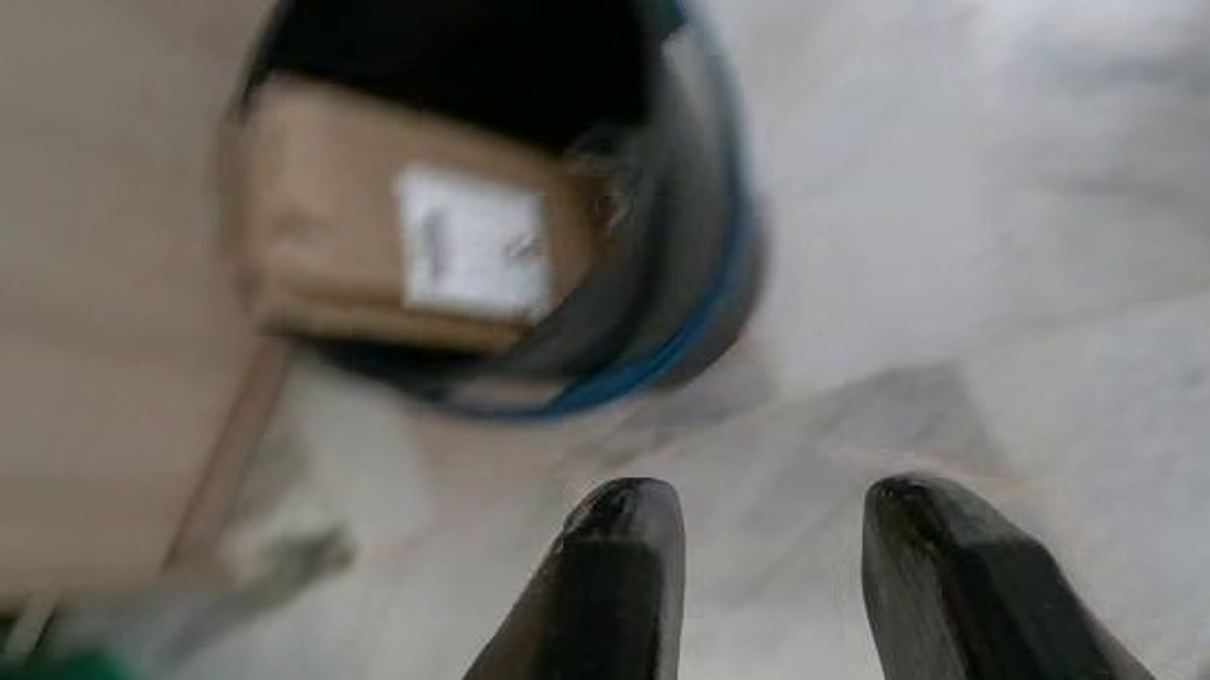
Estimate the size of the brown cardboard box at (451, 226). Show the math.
Actual size: about 24.0 cm
Endpoints: (225, 196), (592, 245)
Size in the image = sqrt((592 - 225)^2 + (245 - 196)^2) = 370 px
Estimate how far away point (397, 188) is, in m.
0.554
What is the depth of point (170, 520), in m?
0.805
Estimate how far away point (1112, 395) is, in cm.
60.8
